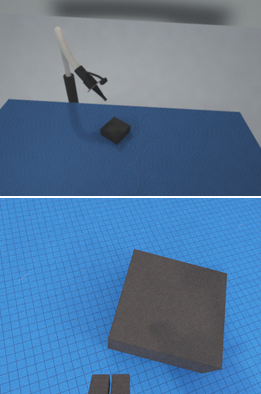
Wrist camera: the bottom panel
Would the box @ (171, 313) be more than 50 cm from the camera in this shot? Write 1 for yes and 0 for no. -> 0
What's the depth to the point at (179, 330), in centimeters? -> Somewhere near 25.3 cm.
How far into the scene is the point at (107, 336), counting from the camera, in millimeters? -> Estimated at 299 mm.
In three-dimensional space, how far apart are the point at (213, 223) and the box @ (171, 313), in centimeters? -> approx 24.1 cm
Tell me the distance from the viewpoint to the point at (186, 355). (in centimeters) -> About 24.2 cm.
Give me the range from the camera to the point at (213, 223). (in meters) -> The depth is 0.408 m.
